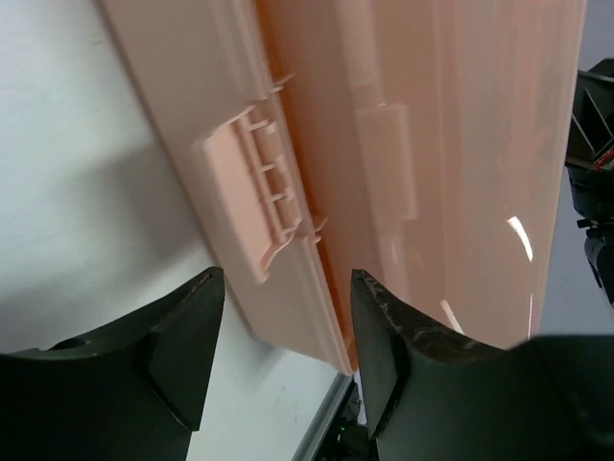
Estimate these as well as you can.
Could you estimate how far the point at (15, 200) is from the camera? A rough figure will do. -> Roughly 19 cm.
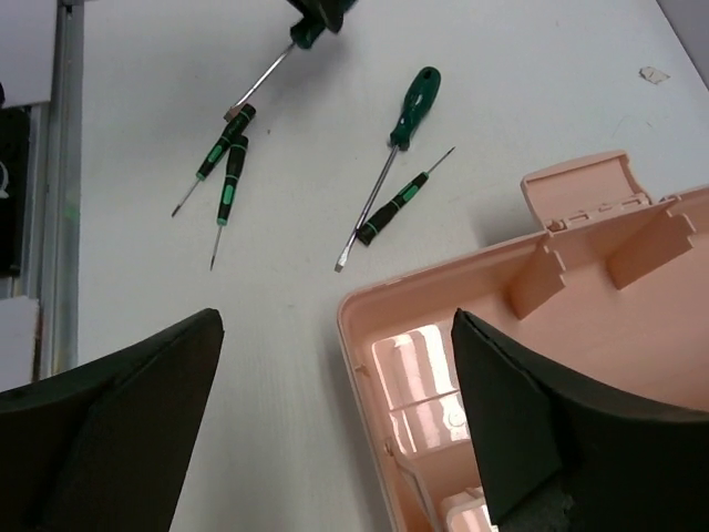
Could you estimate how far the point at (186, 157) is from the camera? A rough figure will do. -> Roughly 47 cm.
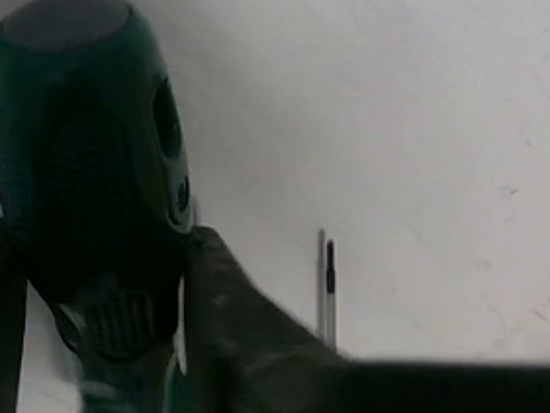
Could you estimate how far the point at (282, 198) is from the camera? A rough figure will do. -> Roughly 15 cm.
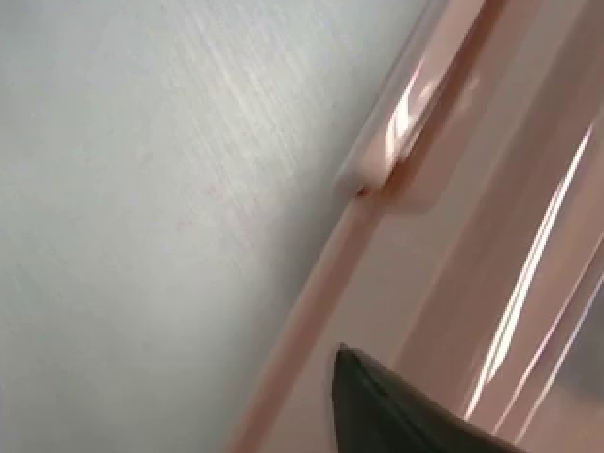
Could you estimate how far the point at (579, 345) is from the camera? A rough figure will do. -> Roughly 36 cm.
